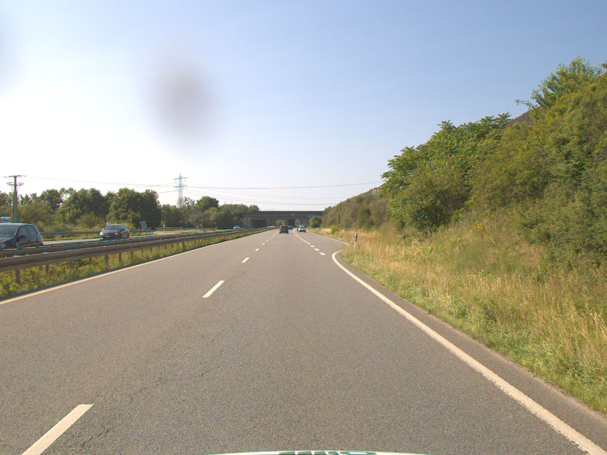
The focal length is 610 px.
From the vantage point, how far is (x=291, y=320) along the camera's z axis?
9965 mm

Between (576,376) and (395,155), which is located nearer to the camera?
(576,376)

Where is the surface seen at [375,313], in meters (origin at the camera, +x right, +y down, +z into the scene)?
(1.30, 1.46, 11.05)

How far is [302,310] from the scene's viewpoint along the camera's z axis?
439 inches

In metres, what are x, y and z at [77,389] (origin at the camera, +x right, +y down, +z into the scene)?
(-2.12, 1.45, 5.74)

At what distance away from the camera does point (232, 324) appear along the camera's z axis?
9556 mm

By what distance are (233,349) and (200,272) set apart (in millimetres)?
12290

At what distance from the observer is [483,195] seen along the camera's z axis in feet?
83.6

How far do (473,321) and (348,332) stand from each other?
1946 mm

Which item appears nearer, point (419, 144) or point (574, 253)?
point (574, 253)

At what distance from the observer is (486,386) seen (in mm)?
6025

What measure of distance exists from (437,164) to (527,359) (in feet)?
106

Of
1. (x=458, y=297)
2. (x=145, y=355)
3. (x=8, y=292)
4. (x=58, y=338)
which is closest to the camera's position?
(x=145, y=355)

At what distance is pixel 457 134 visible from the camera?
3896 centimetres

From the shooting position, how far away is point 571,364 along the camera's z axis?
20.2 feet

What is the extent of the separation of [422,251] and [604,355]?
1952 centimetres

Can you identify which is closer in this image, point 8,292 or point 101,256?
point 8,292

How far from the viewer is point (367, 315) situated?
10602 mm

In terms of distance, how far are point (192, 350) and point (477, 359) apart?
3.40 metres

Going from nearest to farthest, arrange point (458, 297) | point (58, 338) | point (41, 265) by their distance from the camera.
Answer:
point (58, 338) < point (458, 297) < point (41, 265)

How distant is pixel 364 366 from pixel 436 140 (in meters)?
38.8

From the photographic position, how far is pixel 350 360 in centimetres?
699

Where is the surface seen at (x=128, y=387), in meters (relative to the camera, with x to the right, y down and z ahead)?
(-1.66, 1.45, 5.81)
